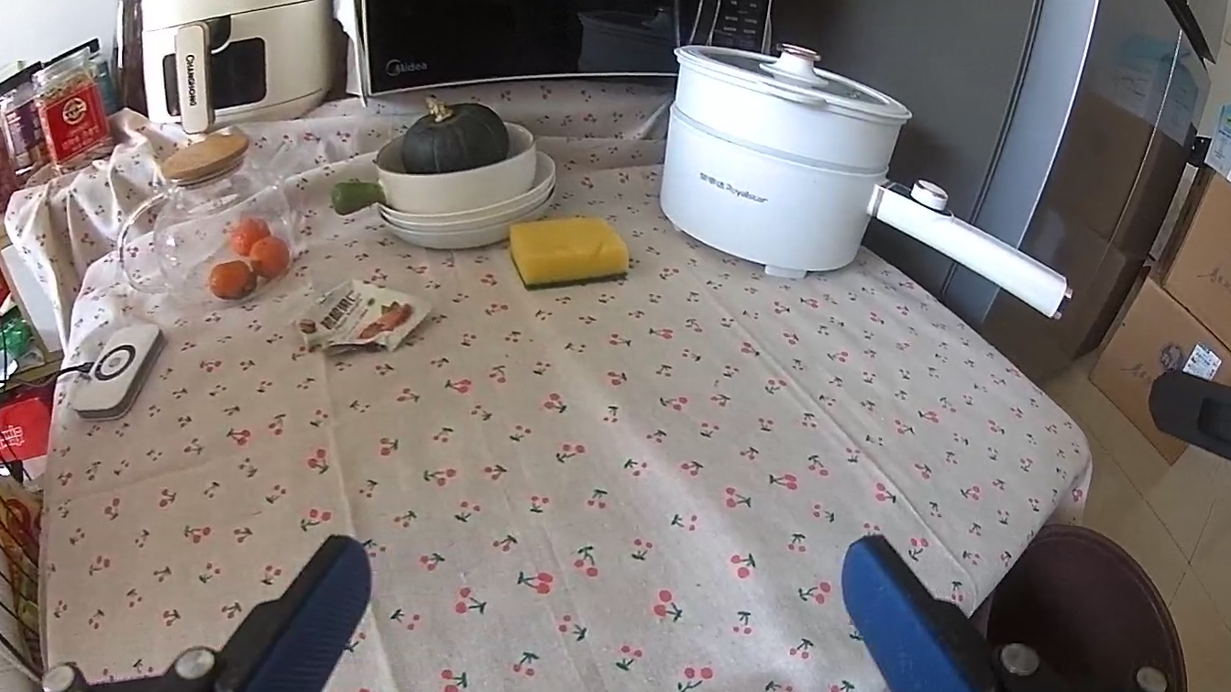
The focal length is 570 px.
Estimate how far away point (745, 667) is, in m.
0.234
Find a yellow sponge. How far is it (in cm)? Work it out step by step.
Pixel: (555, 252)
Edges: (512, 257), (624, 243)
Size in pixels = sqrt((624 - 512)**2 + (257 - 243)**2) = 113 px
True size ~ 9.1 cm
Distance from the camera = focal length * true size / size in pixels = 570 * 9.1 / 113 = 45.9 cm
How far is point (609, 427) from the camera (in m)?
0.341
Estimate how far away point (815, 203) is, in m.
0.445
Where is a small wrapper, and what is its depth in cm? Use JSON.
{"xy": [356, 313], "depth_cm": 39.1}
